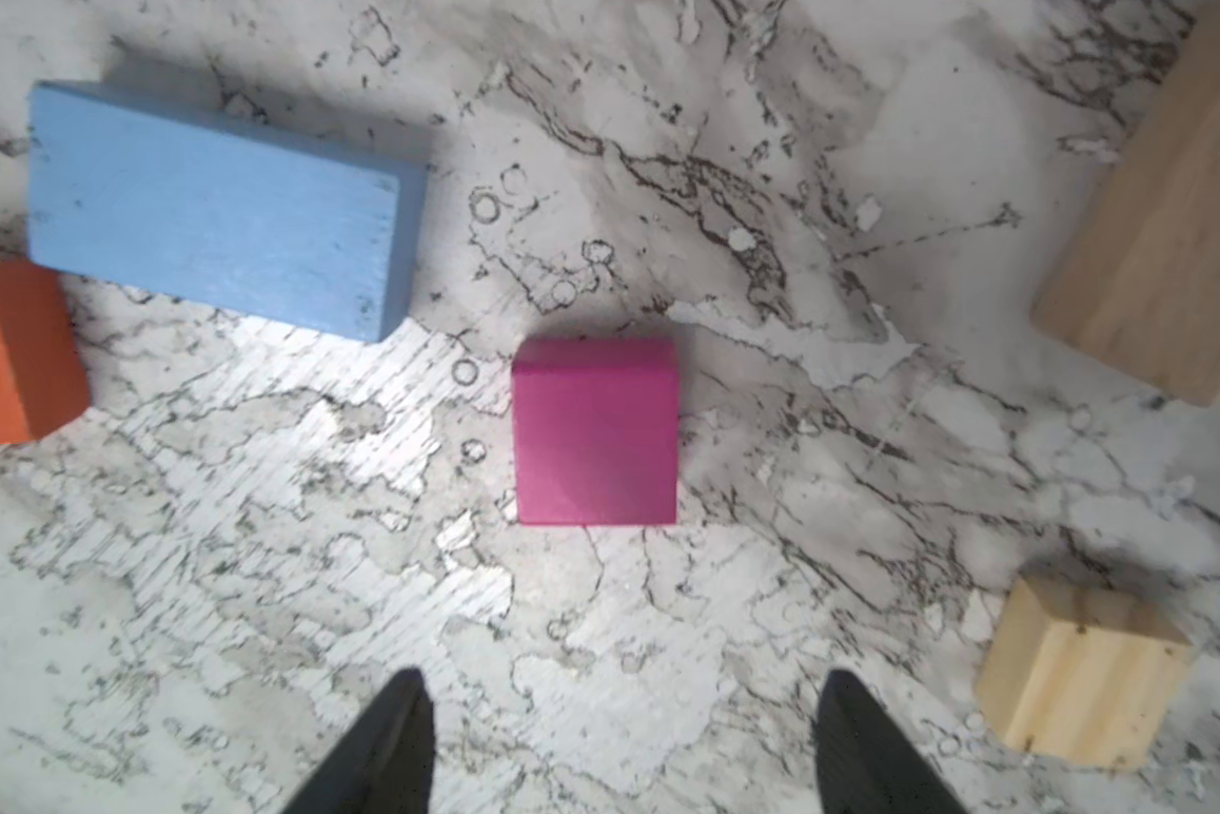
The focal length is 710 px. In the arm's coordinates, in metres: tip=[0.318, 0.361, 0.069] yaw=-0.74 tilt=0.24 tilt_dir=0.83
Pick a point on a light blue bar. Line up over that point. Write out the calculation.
Light blue bar: at (222, 211)
Where the gripper would land: (622, 507)
Error right in the image ≈ -0.065 m
Error up in the image ≈ 0.060 m
Image right, in the arm's axes = (cos(yaw), sin(yaw)) = (cos(-0.74), sin(-0.74)) = (0.738, -0.674)
Image up, in the arm's axes = (-sin(yaw), cos(yaw)) = (0.674, 0.738)
Move = error right × image right + error up × image up = -0.065 × (0.738, -0.674) + 0.060 × (0.674, 0.738) = (-0.008, 0.088) m
New position = tip + move = (0.318, 0.361) + (-0.008, 0.088) = (0.310, 0.449) m
Distance to move = √((-0.008)² + 0.088²) = 0.088 m
Already lined up (within 0.02 m)? 0.088 ≥ 0.02, so no
